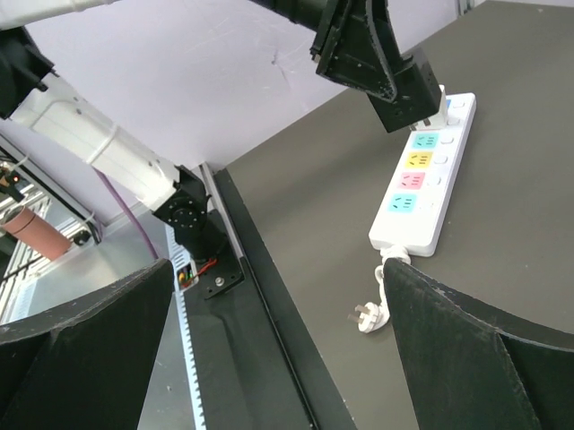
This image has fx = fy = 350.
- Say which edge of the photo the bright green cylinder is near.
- Left edge, but it's reddish-brown, not green
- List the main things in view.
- White power strip with its plug, robot arms, dark tabletop
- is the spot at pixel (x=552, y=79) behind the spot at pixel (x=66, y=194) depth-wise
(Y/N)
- N
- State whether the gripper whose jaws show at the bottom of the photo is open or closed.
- The gripper is open, with its two jaws wide apart.
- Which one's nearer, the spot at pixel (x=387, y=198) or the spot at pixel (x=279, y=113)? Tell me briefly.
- Closer: the spot at pixel (x=387, y=198)
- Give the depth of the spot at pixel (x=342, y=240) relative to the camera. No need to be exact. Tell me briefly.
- Roughly 50 cm.
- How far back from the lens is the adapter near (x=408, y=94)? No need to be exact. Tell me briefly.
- 37 cm, roughly.
